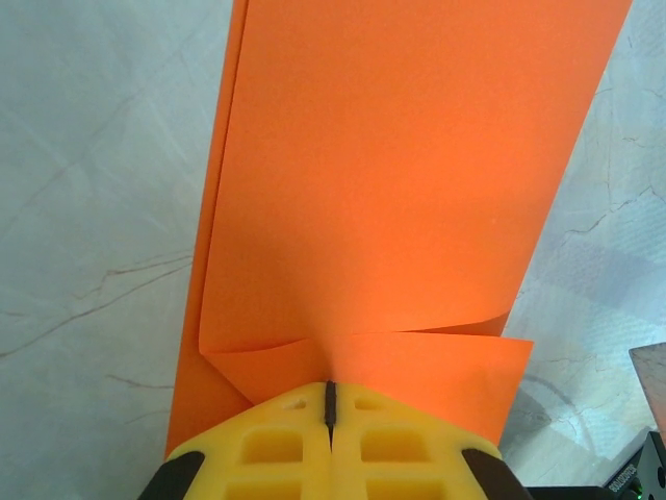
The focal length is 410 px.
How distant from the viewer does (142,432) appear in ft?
0.23

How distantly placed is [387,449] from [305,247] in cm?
3.9

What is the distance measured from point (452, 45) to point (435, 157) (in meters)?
0.02

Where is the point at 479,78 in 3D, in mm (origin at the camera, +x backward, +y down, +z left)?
(-91, -39, -34)

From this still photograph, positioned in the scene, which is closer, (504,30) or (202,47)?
(202,47)

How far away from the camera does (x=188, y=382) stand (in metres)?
0.07

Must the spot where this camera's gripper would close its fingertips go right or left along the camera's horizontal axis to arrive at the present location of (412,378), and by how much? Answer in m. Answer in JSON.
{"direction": "right", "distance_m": 0.023}

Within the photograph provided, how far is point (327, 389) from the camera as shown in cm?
8.5

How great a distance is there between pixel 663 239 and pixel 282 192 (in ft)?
0.74

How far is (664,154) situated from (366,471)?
191 mm

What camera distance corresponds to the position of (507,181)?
0.364 ft

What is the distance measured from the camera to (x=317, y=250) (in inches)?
3.13

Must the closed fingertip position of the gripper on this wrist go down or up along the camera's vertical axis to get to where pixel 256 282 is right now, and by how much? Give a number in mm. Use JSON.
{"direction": "up", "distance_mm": 30}

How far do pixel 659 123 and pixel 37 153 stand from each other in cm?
19.9

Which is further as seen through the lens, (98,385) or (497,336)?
(497,336)

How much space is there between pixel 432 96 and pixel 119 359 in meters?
0.08

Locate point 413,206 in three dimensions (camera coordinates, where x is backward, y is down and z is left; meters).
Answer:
(-0.091, -0.010, -0.019)

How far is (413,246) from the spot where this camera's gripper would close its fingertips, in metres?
0.04

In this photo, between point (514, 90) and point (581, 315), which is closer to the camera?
point (514, 90)

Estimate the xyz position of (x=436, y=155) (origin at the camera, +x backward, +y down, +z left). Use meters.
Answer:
(-0.091, -0.021, -0.024)

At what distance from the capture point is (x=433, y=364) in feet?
0.38

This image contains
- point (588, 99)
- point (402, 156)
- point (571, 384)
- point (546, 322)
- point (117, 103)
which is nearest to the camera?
point (117, 103)

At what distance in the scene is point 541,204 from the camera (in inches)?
4.90

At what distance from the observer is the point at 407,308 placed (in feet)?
0.33

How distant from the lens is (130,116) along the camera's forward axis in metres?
0.05

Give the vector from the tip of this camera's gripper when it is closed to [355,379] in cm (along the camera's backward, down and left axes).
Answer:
(-0.5, -0.4, -0.6)

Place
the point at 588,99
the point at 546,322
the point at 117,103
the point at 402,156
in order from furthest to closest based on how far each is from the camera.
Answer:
1. the point at 546,322
2. the point at 588,99
3. the point at 402,156
4. the point at 117,103
